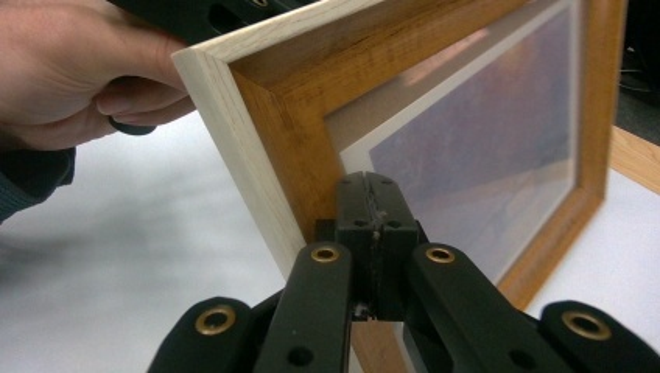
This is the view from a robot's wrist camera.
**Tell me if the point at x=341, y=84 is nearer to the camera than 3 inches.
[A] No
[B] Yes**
[A] No

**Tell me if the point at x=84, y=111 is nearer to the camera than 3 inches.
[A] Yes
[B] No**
[B] No

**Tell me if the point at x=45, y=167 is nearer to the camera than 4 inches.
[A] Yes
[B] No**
[B] No

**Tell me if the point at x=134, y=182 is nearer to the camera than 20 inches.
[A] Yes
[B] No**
[A] Yes

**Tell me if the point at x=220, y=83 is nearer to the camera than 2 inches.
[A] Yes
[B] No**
[B] No

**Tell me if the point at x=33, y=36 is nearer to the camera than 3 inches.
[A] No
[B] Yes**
[A] No

